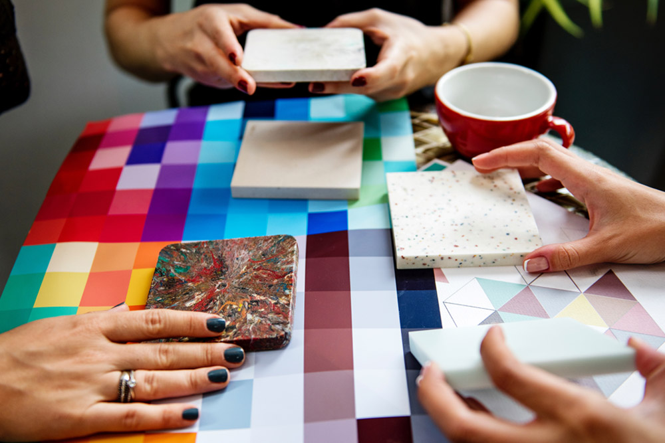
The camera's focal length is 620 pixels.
**Question:** Distance from camera to the speckled tile sample @ [459, 218]: does it exceed 27 inches? Return JSON.
**Answer:** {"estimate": false}

**Question:** i need the depth for the tile sample @ [527, 346]
(Unit: inches) Return JSON.
**Answer:** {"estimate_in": 14}

**Question:** What's the range from the camera to the red ceramic mug @ [496, 107] (inches)? Return JSON.
**Answer:** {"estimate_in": 21}

**Question:** what is the distance from camera to point [46, 0] minus the distance to point [284, 327]
(Unit: inches) Return JSON.
**Answer:** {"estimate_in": 13}

**Question:** camera to the gold bracelet @ [468, 42] distance pls
(Unit: inches) Return JSON.
**Answer:** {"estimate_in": 23}

